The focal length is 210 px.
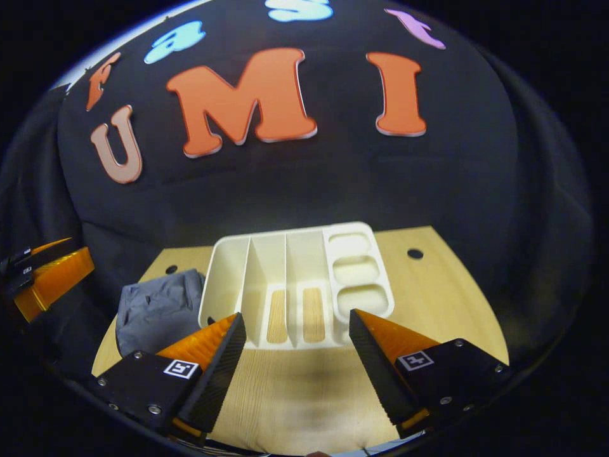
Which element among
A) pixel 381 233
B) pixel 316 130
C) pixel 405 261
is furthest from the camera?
pixel 381 233

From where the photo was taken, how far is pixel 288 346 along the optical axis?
1.146ft

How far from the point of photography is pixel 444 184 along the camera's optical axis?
518 mm

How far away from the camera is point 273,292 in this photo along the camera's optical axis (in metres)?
0.494

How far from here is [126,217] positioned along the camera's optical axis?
1.838ft

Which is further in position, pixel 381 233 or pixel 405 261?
pixel 381 233

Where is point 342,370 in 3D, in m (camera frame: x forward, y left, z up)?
(0.286, -0.079, -0.298)

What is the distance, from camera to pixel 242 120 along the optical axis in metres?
0.402

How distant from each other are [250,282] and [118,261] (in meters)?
0.867

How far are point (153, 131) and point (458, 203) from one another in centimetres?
99.9

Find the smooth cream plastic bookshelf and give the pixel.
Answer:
(287, 279)

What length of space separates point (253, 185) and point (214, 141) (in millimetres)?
176

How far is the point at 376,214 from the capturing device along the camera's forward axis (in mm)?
618

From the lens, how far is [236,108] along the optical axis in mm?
378

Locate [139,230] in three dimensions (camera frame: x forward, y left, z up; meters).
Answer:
(0.614, 0.659, -0.002)

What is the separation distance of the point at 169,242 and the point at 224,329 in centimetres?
76.0

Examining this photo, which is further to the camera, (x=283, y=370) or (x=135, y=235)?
(x=135, y=235)

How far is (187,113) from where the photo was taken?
36.8cm
